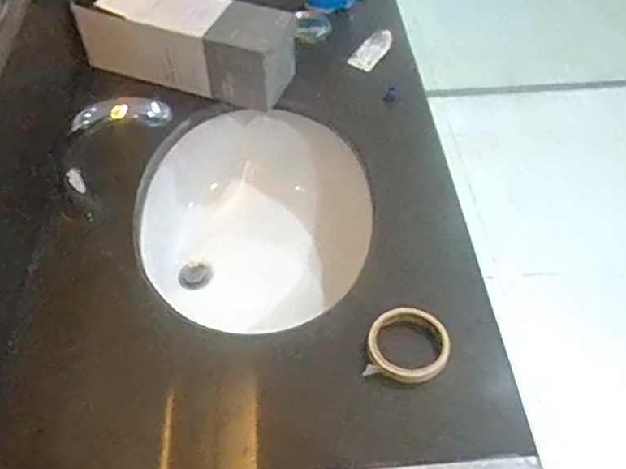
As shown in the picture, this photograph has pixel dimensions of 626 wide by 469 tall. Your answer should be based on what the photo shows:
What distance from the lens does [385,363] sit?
684mm

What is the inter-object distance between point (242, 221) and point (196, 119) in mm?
192

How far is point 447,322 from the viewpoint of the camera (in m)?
0.705

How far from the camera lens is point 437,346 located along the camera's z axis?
27.64 inches

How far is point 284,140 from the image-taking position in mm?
1011

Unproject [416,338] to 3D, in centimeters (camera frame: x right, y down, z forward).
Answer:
(12.3, 12.3, 71.1)

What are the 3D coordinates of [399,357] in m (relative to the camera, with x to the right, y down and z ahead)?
(0.102, 0.145, 0.710)

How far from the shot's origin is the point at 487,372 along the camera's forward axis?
0.681 meters

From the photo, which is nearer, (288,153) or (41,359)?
(41,359)

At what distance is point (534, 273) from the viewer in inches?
77.38

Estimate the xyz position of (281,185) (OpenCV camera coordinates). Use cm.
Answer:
(-5.5, -8.5, 103.0)

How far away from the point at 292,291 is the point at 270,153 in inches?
9.47

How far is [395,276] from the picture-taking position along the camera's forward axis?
2.399 feet

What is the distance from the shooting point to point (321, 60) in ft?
3.401

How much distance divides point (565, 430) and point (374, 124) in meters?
1.783

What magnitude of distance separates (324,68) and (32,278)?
0.586 meters

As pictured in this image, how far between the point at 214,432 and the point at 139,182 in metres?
0.400

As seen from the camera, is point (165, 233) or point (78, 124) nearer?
point (78, 124)

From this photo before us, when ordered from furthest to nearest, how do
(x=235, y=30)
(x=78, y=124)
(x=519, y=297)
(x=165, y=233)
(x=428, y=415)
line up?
(x=519, y=297)
(x=165, y=233)
(x=235, y=30)
(x=78, y=124)
(x=428, y=415)

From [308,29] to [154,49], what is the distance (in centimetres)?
28.9

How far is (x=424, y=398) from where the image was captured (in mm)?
689

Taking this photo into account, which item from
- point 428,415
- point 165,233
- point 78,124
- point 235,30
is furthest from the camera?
point 165,233

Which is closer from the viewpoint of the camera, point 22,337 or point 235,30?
point 22,337
